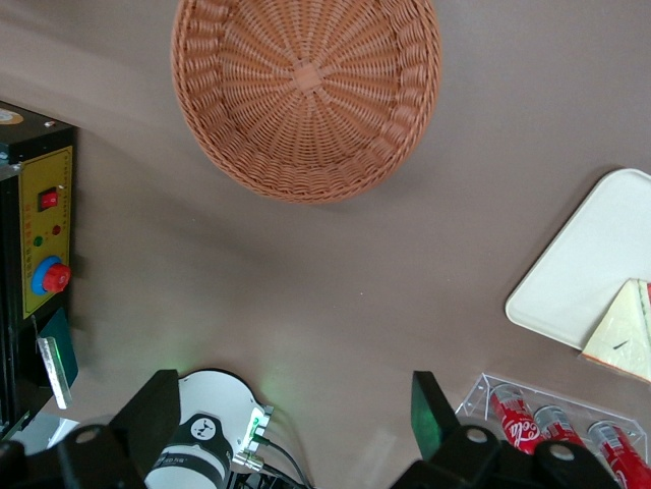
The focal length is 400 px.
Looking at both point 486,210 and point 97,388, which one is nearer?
point 486,210

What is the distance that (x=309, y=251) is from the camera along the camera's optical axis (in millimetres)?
589

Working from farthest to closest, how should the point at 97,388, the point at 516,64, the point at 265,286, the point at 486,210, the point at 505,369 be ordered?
the point at 97,388
the point at 505,369
the point at 265,286
the point at 486,210
the point at 516,64

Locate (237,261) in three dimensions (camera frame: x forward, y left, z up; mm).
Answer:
(605, 139, -17)

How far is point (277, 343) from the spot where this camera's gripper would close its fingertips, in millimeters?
527

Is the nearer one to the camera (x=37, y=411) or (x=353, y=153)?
(x=353, y=153)

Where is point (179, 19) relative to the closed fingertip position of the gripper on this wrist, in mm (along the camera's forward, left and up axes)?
(243, 142, 291)

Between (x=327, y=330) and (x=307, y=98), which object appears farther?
(x=327, y=330)

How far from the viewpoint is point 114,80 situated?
49.5cm

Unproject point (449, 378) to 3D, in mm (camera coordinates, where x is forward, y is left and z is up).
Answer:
(686, -211, -224)

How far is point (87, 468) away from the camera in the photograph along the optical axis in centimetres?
9.0

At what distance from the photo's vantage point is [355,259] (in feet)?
1.935

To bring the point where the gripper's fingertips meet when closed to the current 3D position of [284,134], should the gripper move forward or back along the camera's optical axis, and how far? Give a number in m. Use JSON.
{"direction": "forward", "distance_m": 0.334}

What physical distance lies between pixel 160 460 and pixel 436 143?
1.900ft

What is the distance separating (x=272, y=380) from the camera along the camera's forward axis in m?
0.713

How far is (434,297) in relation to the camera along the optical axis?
0.612m

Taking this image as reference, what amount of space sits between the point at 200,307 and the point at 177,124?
0.953 feet

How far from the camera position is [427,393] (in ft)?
0.417

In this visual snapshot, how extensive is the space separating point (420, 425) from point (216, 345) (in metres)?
0.606

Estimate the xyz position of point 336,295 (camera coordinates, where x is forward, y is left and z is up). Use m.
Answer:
(0.622, -0.012, -0.072)

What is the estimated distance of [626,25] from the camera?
43.6 centimetres

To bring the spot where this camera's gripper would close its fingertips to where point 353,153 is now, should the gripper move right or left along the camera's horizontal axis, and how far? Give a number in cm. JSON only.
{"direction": "right", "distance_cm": 4.4}

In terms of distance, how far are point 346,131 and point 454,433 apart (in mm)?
433

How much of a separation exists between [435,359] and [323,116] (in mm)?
436

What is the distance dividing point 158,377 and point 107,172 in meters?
0.507

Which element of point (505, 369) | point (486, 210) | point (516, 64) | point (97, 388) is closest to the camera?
point (516, 64)

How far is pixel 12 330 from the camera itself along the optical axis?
51.8 centimetres
